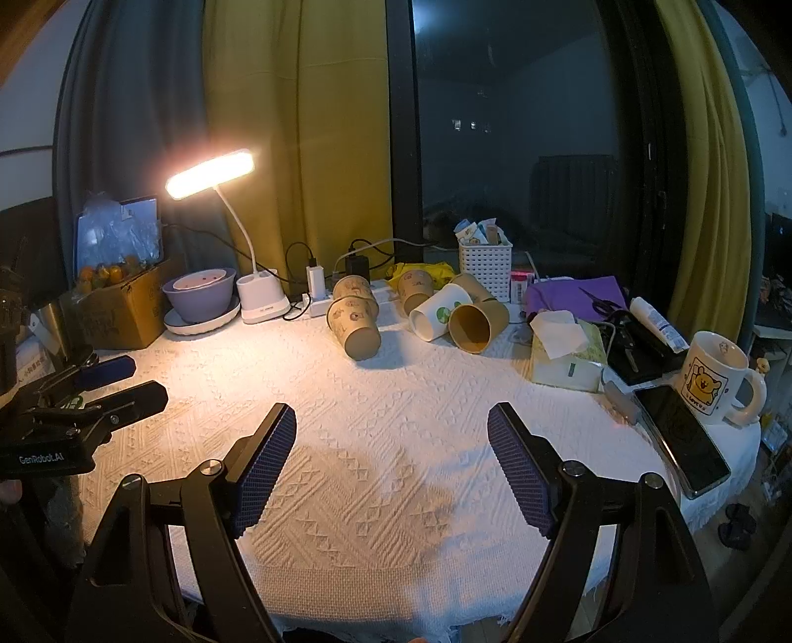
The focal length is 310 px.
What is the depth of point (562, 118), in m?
0.616
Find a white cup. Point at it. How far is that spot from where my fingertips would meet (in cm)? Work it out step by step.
Where the fingertips would meet: at (394, 408), depth: about 12.9 cm
White cup: at (430, 318), depth: about 43.2 cm
Forward = object depth - fingertip depth = 43.2 - 12.9 = 30.3 cm
Right of the fingertips: about 5.4 cm
Down from the fingertips: about -4.5 cm
Distance = sqrt(forward^2 + right^2 + down^2) = sqrt(30.3^2 + 5.4^2 + (-4.5)^2) = 31.1 cm
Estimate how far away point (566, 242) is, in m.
0.770
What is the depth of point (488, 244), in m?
0.555
